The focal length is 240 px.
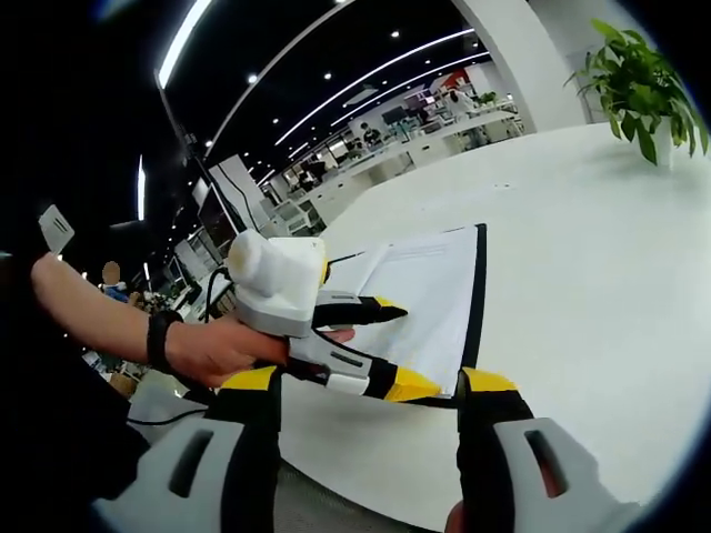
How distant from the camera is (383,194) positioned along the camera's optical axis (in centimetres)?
95.4

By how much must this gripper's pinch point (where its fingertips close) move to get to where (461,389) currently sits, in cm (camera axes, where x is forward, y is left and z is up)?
(-4.6, -3.4, 1.5)

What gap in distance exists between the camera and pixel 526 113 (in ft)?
5.605

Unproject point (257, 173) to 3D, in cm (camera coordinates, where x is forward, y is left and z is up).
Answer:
(480.6, 254.9, 233.1)

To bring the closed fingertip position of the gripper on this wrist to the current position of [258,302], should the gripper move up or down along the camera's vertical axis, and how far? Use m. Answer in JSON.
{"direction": "up", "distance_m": 0.039}

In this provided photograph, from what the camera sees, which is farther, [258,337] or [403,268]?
[403,268]

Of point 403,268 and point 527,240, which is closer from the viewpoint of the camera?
point 527,240

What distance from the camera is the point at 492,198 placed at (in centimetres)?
43.7

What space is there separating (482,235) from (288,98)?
4884mm

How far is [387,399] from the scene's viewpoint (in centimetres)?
17.6

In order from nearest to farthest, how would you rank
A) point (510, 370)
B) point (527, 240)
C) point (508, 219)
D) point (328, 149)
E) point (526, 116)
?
point (510, 370) → point (527, 240) → point (508, 219) → point (526, 116) → point (328, 149)

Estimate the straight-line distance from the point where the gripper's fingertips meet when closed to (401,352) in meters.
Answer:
0.126

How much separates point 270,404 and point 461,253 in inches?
13.12

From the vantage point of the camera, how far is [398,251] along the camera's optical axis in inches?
17.45

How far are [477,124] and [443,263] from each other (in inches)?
88.50

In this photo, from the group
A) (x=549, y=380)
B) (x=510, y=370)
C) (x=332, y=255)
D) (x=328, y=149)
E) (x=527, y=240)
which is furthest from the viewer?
(x=328, y=149)

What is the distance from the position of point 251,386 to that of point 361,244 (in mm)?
544

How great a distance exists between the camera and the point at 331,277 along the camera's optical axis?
1.732ft

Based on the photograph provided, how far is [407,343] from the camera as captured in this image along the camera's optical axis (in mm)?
250

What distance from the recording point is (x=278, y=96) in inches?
127.24

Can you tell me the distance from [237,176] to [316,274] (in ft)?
16.659

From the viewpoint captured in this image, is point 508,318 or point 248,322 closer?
point 248,322

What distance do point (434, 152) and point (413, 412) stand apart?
2430 mm

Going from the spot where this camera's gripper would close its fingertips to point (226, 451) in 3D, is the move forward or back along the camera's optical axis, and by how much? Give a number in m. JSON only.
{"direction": "back", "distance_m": 0.087}

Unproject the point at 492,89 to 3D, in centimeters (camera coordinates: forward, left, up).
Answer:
(434.2, -359.1, 513.8)

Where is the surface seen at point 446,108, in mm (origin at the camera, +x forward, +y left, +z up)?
(3551, -1576, 3182)

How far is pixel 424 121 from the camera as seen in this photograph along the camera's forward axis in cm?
347.1
